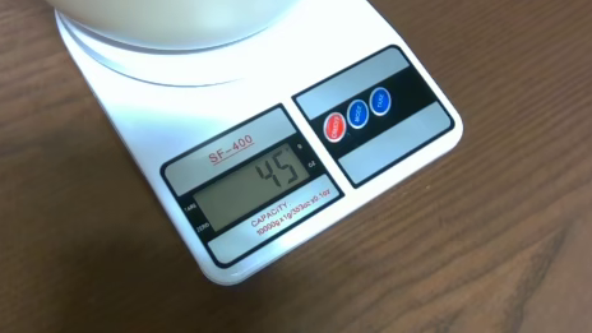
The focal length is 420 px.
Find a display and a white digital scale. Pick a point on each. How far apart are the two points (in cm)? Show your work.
Display: pixel (272, 174), depth ≈ 19.1 cm
White digital scale: pixel (277, 124), depth ≈ 19.7 cm
Offset across the image ≈ 2.5 cm
Depth offset = 19.7 - 19.1 = 0.6 cm
Total distance = √(offset across the image² + depth offset²) = √(2.5² + 0.6²) = 2.6 cm
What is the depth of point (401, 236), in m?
0.203
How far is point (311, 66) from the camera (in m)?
0.207
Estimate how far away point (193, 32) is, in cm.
16.6
